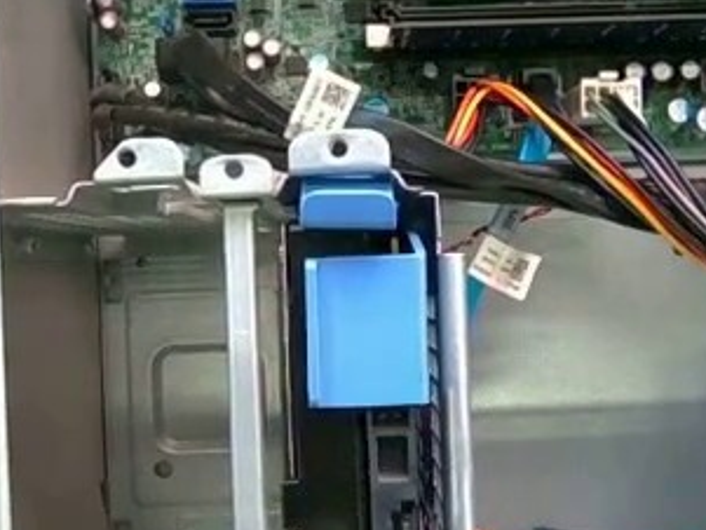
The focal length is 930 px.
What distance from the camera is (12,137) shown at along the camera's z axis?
20.8 centimetres

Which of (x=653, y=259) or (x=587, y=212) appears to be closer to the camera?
(x=587, y=212)

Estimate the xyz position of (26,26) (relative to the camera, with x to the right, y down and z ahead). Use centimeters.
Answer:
(-8.0, -5.8, 22.7)

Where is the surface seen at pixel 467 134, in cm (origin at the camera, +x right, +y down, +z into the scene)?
(3.2, -3.6, 26.0)

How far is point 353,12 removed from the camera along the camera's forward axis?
0.284 metres

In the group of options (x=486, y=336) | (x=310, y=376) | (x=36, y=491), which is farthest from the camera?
(x=486, y=336)

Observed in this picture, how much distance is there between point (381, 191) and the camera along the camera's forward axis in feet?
0.513

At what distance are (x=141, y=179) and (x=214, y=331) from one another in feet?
0.522

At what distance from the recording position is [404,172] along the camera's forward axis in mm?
240

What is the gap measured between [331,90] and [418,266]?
82 mm

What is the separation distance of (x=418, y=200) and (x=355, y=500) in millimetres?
55

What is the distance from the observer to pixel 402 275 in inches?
6.21

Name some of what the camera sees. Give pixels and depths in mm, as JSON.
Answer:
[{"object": "disk", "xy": [343, 514], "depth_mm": 164}]

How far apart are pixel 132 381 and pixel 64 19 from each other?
0.118m

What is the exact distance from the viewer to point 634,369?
318mm

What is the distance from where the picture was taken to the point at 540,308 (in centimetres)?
31.7

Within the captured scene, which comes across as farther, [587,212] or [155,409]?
[155,409]

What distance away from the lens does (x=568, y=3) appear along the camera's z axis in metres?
0.294
